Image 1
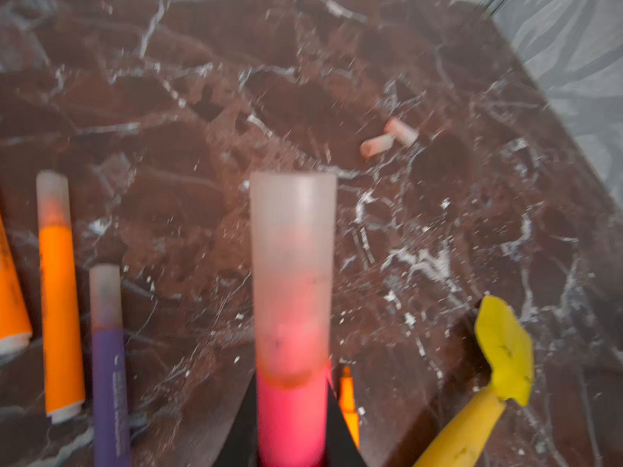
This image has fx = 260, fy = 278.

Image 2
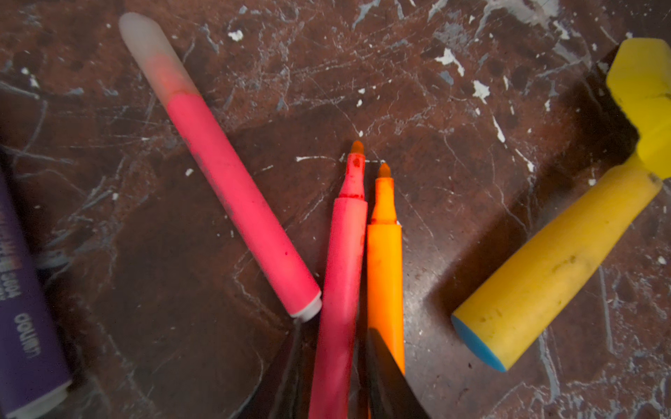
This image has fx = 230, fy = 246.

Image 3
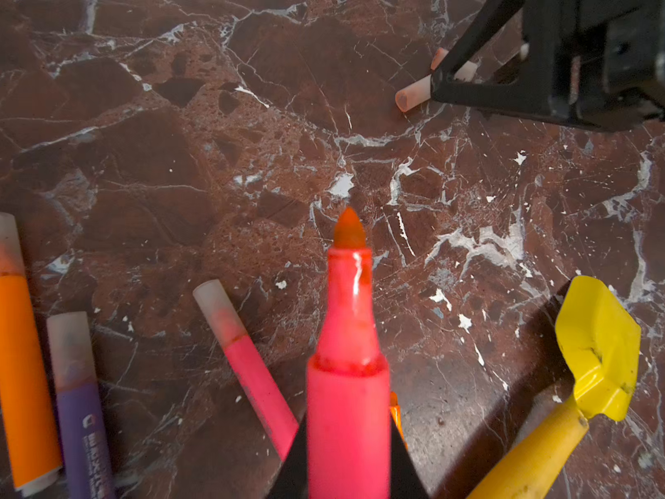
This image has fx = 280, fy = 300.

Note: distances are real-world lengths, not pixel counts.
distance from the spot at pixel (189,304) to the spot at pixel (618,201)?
34.9 cm.
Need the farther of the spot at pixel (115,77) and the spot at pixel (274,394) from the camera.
The spot at pixel (115,77).
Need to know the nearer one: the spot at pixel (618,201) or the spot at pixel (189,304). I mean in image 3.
The spot at pixel (189,304).
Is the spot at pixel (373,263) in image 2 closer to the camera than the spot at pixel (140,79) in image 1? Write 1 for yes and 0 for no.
1
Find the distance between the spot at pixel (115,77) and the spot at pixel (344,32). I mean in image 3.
17.3 cm.
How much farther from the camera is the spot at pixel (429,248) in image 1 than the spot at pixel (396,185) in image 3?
7.1 cm.
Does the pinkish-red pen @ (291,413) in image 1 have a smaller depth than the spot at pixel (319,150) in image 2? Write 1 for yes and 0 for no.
1
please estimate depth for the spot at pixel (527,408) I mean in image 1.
25.6 cm.
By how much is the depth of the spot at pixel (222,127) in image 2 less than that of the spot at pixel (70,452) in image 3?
3.2 cm.
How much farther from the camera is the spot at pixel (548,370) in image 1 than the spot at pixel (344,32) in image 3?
5.0 cm.
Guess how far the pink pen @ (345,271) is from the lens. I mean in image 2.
9.6 cm.
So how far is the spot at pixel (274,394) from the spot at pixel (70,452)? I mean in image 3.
9.3 cm.
